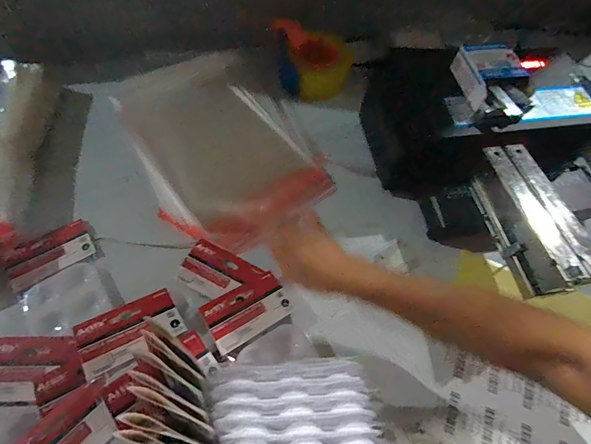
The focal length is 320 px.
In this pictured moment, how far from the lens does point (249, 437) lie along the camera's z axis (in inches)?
9.01

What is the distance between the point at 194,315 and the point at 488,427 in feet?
1.158

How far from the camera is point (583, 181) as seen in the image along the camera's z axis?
472 millimetres

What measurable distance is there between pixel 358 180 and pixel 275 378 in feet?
1.086

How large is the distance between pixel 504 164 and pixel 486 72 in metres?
0.119

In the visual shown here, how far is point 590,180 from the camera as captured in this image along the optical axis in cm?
47.6

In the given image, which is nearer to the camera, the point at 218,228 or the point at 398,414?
the point at 398,414

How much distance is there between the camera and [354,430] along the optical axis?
0.251m

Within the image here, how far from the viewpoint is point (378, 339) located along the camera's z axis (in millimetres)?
402

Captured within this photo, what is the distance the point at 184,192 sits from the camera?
1.562 feet

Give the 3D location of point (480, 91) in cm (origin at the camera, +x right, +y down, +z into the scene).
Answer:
(23.7, -16.7, 41.3)

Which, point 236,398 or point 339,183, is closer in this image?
point 236,398

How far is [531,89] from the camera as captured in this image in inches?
16.16

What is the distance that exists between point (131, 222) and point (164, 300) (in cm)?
14.1

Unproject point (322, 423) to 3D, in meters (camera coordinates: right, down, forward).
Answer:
(0.021, 0.155, 0.249)

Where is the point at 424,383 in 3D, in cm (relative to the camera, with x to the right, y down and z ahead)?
(15.2, 18.9, 38.0)

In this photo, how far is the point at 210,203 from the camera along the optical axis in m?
0.473

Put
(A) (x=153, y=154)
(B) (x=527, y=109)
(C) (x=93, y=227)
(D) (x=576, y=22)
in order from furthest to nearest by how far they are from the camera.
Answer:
(D) (x=576, y=22) > (A) (x=153, y=154) > (C) (x=93, y=227) > (B) (x=527, y=109)

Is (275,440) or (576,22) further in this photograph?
(576,22)

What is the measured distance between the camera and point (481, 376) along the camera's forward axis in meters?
0.384

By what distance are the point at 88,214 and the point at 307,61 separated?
440 millimetres

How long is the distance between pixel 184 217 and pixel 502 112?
0.440m

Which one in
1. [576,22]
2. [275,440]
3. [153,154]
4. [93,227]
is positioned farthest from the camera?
[576,22]
